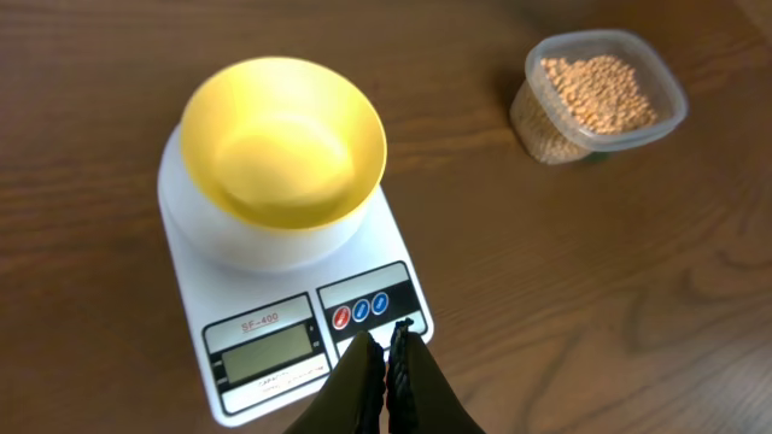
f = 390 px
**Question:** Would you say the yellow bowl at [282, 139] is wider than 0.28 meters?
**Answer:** No

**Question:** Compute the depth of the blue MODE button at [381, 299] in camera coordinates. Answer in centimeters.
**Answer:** Close to 27.6 centimeters.

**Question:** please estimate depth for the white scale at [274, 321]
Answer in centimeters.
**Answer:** It's about 25.0 centimeters away.

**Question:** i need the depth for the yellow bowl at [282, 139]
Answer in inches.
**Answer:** About 10.8 inches.

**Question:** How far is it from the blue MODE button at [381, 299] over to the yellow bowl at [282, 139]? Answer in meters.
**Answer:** Somewhere around 0.132 meters.

